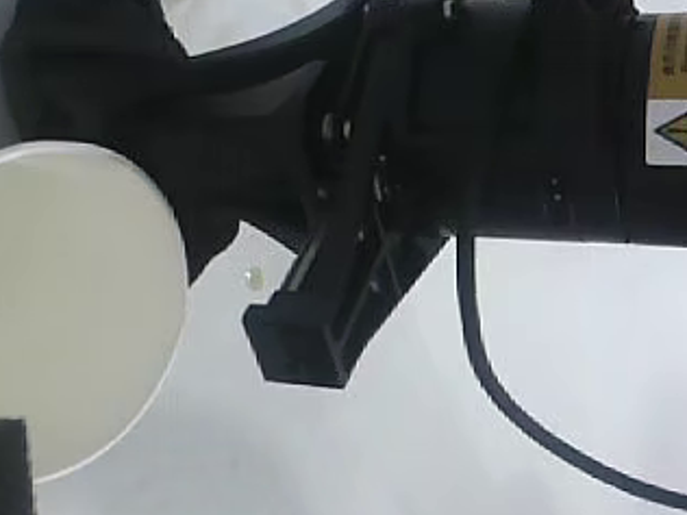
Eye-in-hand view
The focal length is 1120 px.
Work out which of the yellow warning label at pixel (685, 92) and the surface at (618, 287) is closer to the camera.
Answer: yellow warning label at pixel (685, 92)
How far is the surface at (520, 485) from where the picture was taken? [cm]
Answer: 56.0
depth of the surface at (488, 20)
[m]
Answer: 0.228
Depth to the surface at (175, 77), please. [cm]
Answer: 26.3
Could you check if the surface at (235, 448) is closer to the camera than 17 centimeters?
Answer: No.
